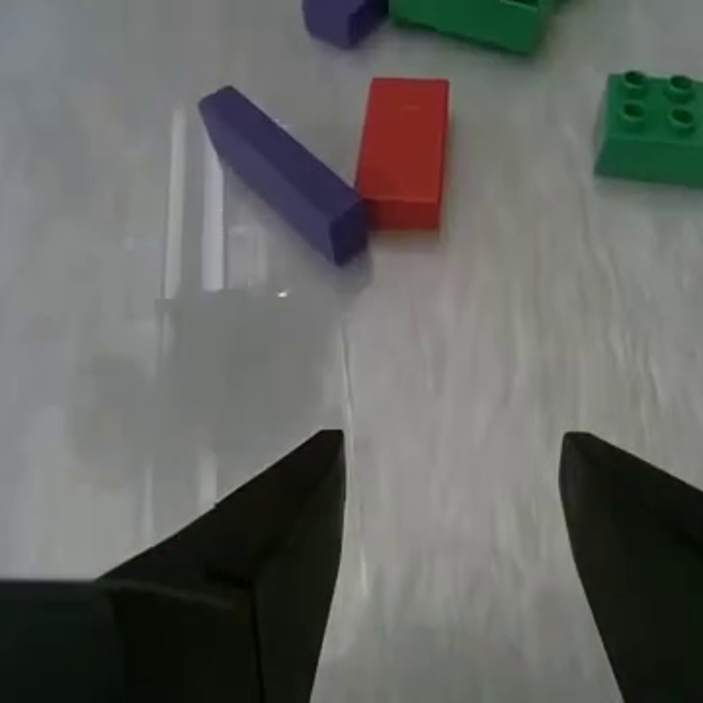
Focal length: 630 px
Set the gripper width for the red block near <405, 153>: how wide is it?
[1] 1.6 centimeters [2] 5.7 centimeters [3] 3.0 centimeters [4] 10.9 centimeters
[3]
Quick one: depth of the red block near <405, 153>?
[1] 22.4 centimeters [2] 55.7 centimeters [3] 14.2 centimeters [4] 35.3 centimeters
[1]
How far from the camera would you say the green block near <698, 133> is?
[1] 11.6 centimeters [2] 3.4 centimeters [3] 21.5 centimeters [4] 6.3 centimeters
[3]
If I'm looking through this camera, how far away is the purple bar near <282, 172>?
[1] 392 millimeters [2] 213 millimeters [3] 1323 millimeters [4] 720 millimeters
[2]
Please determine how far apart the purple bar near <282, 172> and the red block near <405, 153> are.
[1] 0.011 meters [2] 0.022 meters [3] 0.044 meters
[3]
